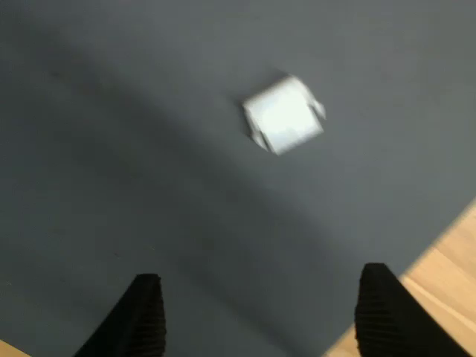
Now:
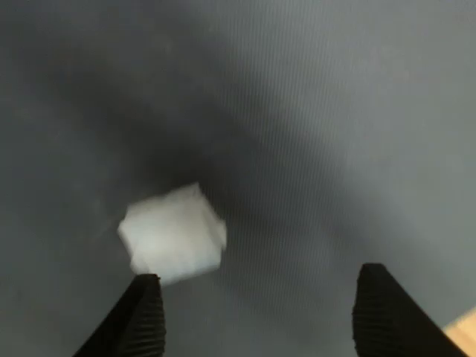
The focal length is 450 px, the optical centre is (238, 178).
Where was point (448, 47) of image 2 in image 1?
out of view
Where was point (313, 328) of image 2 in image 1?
[389, 189]
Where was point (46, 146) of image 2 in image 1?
[187, 55]
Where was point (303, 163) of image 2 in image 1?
[371, 47]
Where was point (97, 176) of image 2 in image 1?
[223, 76]
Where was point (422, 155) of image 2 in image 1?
[456, 30]
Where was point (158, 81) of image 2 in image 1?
out of view
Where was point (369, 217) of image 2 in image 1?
[423, 86]
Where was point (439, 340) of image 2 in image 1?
on the gripper
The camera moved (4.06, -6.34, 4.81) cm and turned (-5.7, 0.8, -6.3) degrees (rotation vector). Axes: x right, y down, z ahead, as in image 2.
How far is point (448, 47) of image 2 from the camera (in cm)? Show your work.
In image 1: out of view, so can't triangulate
Depth ≈ 12.5 cm
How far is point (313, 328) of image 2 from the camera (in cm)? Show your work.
In image 1: (389, 189)
Lens distortion: small
With the camera's turn undone = (389, 189) rotated by (5.7, -0.8, 6.3) degrees = (382, 160)
Parallax in y = 160 - 328 = -168 px
Pixels from centre = 160 - 178 = -18 px
Depth = (focal length * move down - pixels from centre * move ahead) / parallax = (450 * (-6.34) - (-18) * 4.81) / (-168) = (-2853 - (-86.58)) / (-168) = -2766.42 / (-168) = 16.5 cm
